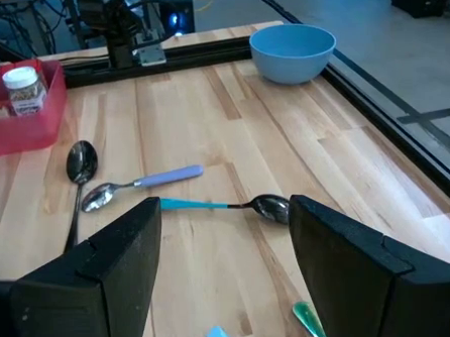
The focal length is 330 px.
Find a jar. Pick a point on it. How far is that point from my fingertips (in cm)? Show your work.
Where the fingertips would meet: pixel (233, 214), depth ≈ 10.9 cm
Jar: pixel (22, 80), depth ≈ 46.6 cm
Forward = object depth − fingertip depth = 46.6 − 10.9 = 35.7 cm
Right of the fingertips ≈ -26.4 cm
Down from the fingertips ≈ -13.0 cm
Total distance = √(forward² + right² + down²) = √(35.7² + (-26.4)² + (-13.0)²) = 46.3 cm
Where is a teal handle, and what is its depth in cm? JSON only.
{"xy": [170, 204], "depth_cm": 39.6}
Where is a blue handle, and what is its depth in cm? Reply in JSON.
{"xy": [193, 171], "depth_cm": 44.0}
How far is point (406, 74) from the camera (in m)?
2.284
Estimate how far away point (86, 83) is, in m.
0.656
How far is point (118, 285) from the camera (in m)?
0.066
